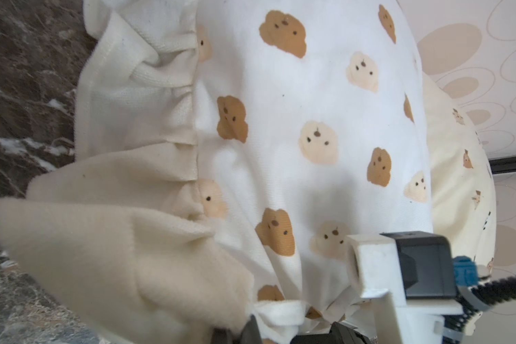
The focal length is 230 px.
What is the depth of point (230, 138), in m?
0.146
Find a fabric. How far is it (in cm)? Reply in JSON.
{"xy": [461, 175], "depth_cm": 36.0}
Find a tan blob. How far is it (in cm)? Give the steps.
Location: (281, 30)
Edge pixels: (263, 22), (304, 40)
Span in the image = sqrt((304 - 263)**2 + (40 - 22)**2) = 45 px
True span ~ 3.1 cm
Distance = focal length * true span / span in the image = 230 * 3.1 / 45 = 15.8 cm
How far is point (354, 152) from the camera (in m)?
0.175
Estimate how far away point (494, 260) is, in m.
0.602
